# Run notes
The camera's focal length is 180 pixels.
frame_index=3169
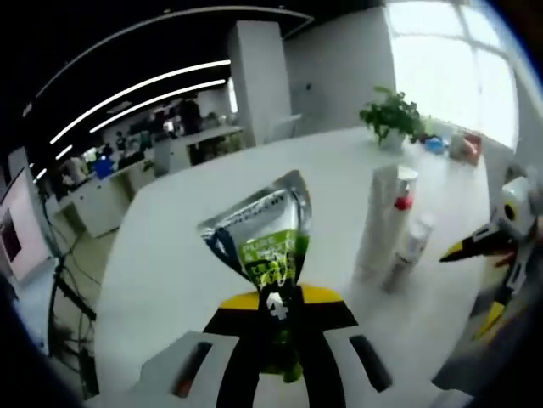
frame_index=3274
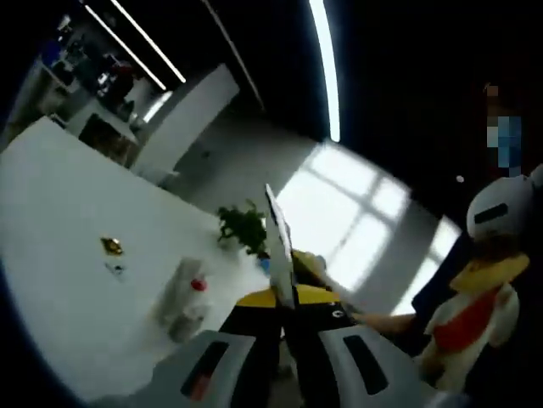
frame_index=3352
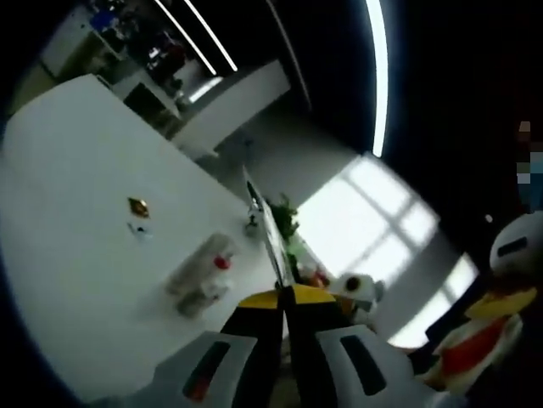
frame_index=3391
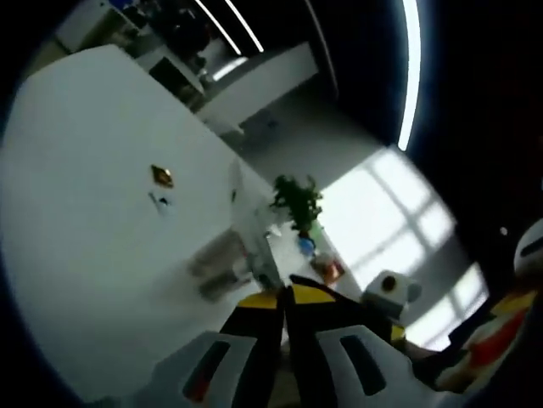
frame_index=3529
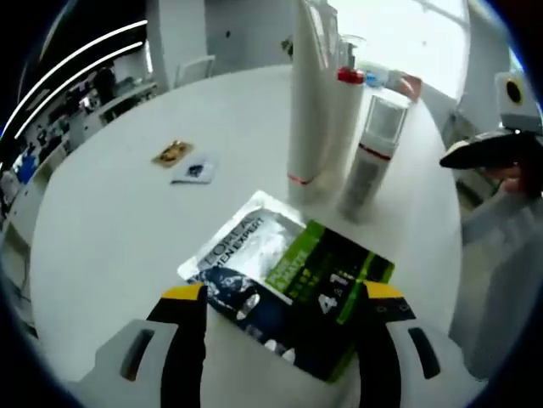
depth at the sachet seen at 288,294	5 inches
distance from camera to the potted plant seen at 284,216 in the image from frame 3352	44 inches
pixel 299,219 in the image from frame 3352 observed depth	105 inches
